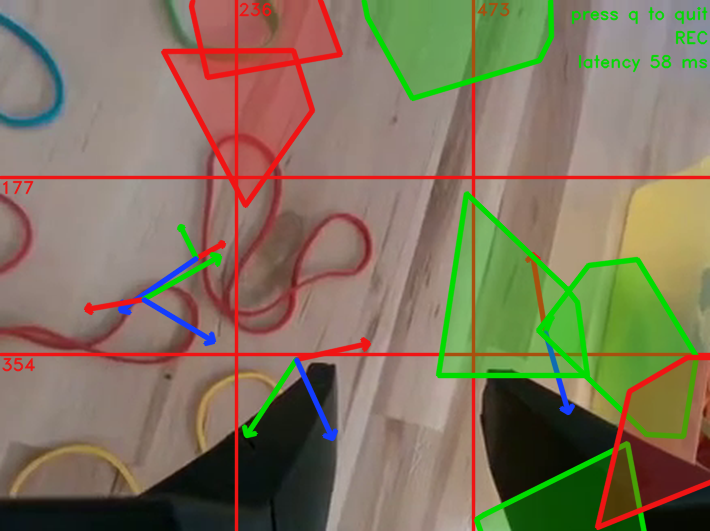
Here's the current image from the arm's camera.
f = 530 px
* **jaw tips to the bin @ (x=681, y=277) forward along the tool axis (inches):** 7.1
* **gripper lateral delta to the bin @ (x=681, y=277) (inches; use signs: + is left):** -6.4
